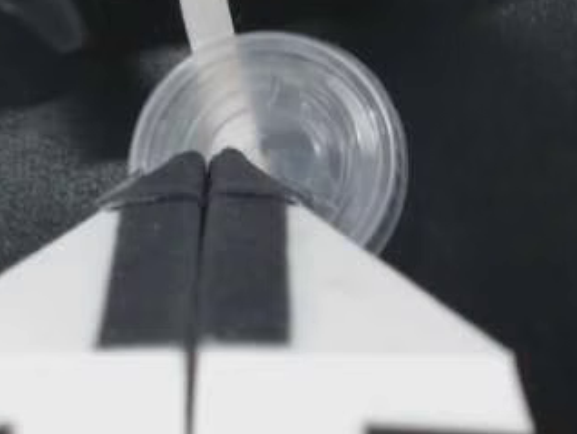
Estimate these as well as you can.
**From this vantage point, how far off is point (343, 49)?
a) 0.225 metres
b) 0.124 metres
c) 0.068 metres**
a

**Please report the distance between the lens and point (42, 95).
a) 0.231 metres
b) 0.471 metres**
a

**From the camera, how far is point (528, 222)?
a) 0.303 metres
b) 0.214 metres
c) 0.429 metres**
b

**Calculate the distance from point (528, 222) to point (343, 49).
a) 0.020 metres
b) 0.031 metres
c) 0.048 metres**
c

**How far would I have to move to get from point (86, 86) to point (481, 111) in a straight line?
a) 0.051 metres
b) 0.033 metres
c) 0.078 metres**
c

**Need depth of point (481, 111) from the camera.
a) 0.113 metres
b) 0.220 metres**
b

